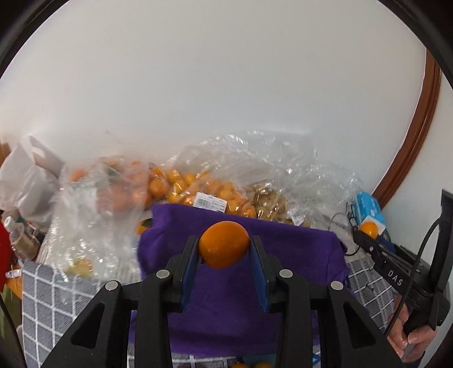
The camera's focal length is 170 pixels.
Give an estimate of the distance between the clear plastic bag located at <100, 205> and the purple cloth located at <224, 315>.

around 0.238 meters

